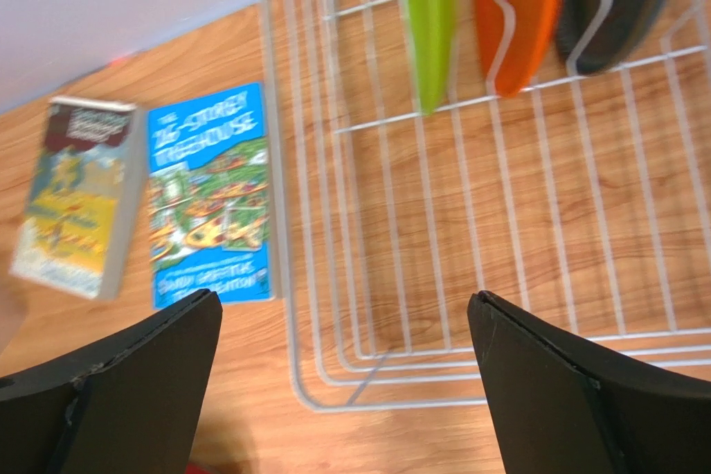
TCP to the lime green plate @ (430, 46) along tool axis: 18 centimetres.
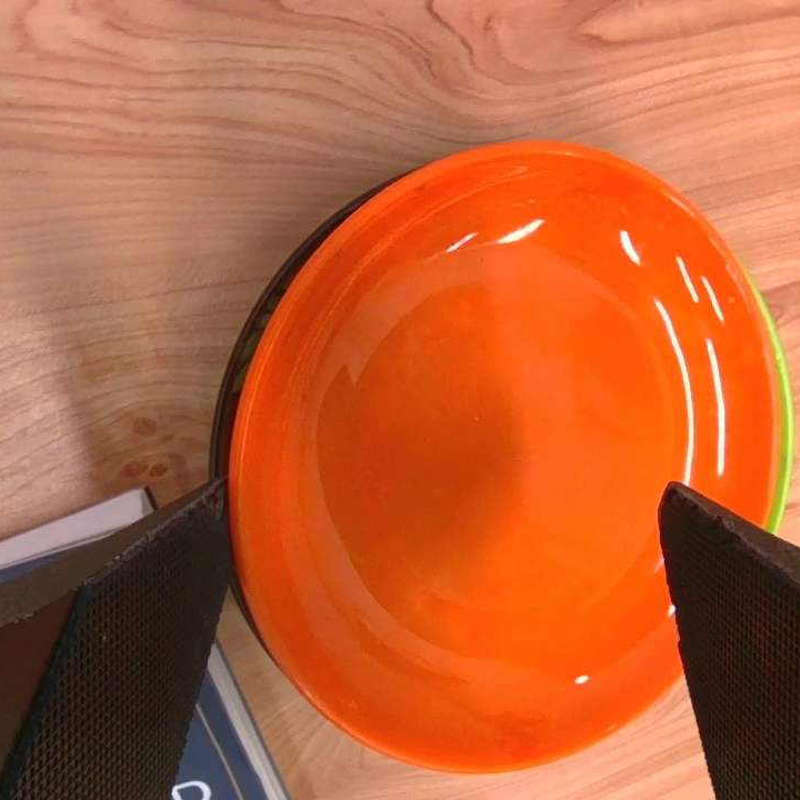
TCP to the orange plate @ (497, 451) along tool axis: 3 centimetres.
